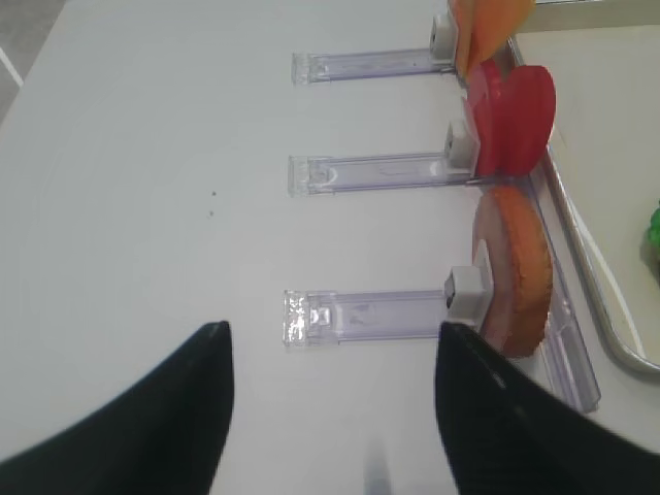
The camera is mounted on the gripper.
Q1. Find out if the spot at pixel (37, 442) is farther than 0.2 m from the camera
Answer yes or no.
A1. yes

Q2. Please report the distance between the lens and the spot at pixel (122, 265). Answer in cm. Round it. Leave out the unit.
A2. 38

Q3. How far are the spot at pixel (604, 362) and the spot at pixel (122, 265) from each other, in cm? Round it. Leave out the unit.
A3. 34

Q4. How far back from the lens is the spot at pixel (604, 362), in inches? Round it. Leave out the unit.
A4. 12

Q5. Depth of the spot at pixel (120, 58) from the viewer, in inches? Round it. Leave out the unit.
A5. 21

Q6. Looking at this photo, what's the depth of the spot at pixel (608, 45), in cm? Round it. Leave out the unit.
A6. 47

